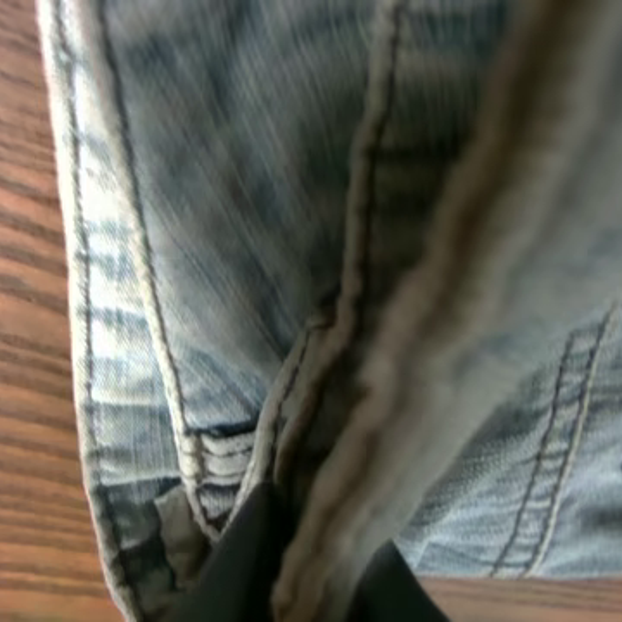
From the tips of the fingers, how far forward along the approach axis is the denim, in centimetres?

About 1.7 cm

pointing line of jaws within 3.6 cm of the denim

No

